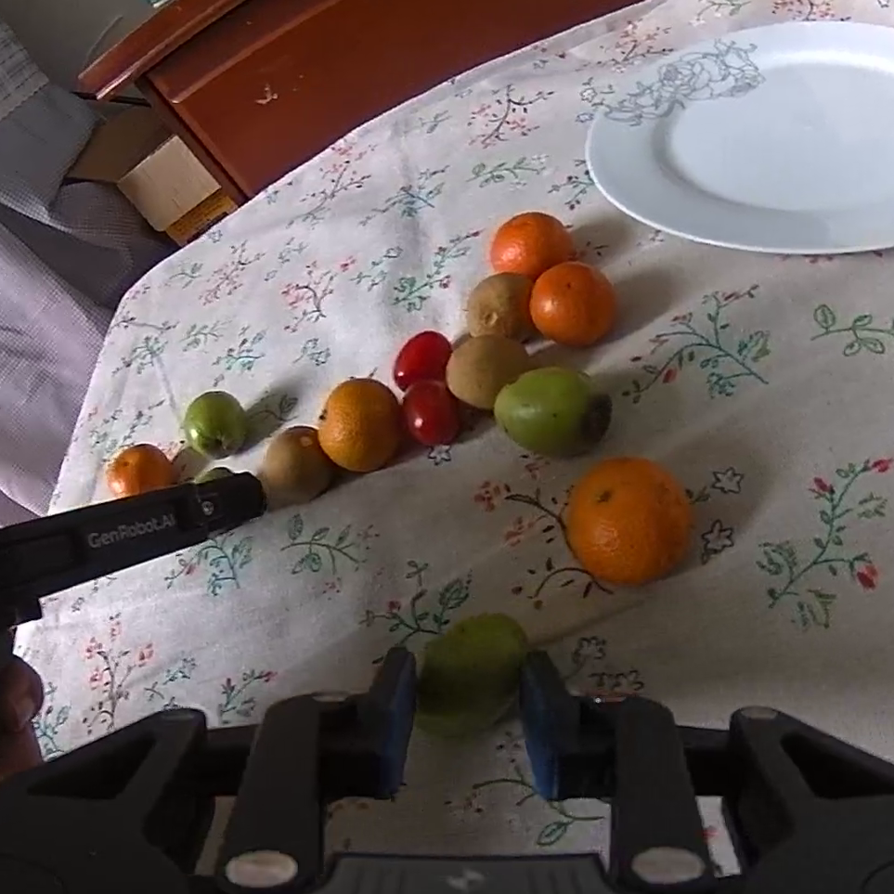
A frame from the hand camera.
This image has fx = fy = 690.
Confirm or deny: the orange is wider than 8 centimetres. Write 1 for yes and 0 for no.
0

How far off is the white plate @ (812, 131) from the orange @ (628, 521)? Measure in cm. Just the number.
21.6

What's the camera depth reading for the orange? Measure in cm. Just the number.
16.8

